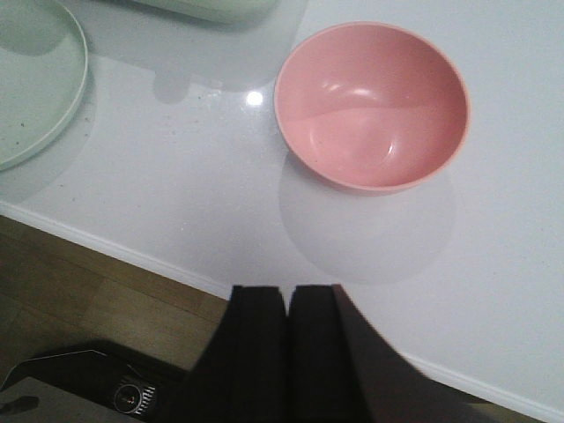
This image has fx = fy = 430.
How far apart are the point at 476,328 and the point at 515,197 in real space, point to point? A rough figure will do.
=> Close to 11 cm.
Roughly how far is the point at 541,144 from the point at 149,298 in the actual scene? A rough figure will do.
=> roughly 94 cm
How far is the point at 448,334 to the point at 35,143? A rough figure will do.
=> approx 32 cm
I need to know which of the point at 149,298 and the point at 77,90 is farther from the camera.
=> That's the point at 149,298.
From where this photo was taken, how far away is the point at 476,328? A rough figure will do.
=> I'd say 30 cm.
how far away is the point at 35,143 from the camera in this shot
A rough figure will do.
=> Depth: 32 cm.
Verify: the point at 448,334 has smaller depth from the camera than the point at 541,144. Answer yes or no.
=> Yes.
